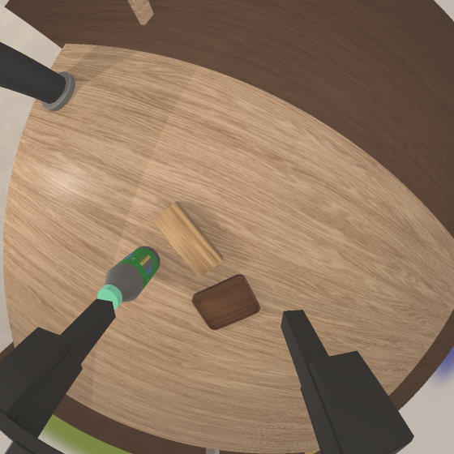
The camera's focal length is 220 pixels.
the bottle distance to camera = 259 millimetres.
end effector lateral offset to the block = Left: 42 millimetres.
the tray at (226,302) distance along gripper axis = 246 millimetres.
jaw tip to the point at (192,169) distance = 273 millimetres.
planar gripper move to the point at (312,172) = Right: 167 millimetres / up: 96 millimetres.
fingertip-to-tray lateral offset = Right: 19 millimetres.
